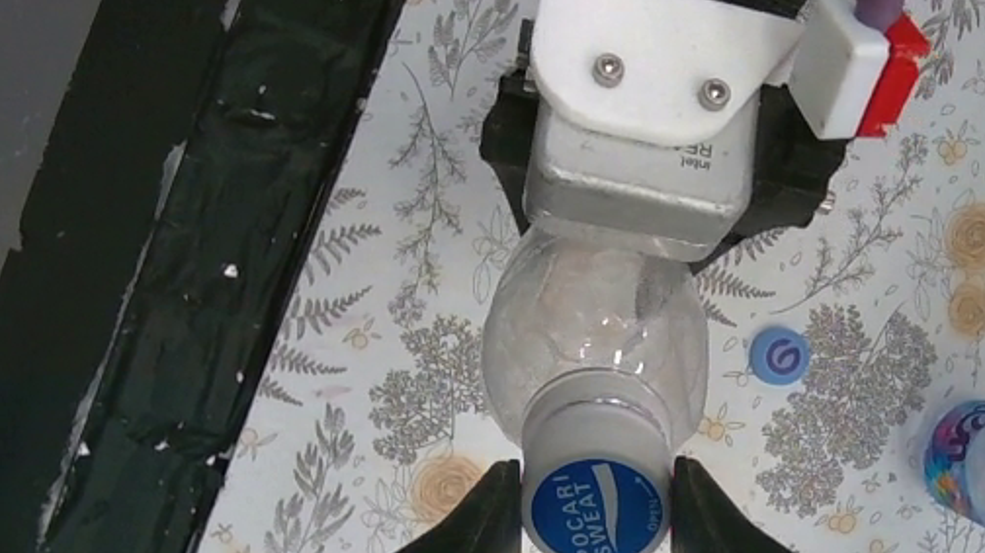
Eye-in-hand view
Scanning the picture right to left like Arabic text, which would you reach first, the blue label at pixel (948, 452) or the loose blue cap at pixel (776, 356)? the blue label
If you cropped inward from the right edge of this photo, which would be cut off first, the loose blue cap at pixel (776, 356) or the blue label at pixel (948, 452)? the blue label
